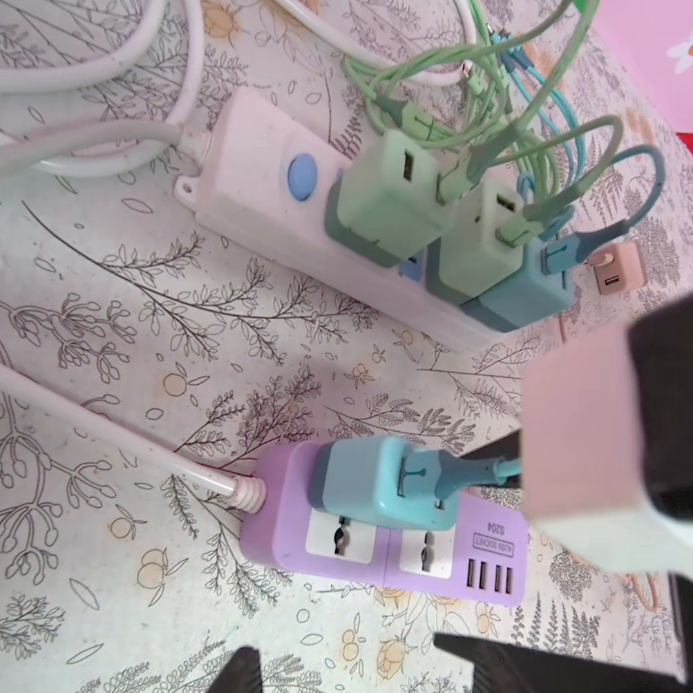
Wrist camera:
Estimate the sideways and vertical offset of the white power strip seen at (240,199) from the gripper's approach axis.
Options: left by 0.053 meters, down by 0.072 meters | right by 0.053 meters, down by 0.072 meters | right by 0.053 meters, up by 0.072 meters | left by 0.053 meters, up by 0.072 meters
left by 0.053 meters, up by 0.072 meters
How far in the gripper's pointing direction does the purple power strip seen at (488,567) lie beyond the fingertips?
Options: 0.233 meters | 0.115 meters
0.115 meters
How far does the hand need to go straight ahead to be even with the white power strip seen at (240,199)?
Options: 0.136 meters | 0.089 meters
0.136 meters
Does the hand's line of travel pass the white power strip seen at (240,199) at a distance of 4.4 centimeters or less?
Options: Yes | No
No
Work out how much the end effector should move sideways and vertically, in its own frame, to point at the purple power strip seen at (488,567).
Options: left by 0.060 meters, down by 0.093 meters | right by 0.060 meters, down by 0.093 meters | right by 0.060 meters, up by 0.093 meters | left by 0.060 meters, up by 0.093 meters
right by 0.060 meters, down by 0.093 meters
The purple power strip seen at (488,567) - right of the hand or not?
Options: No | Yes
Yes
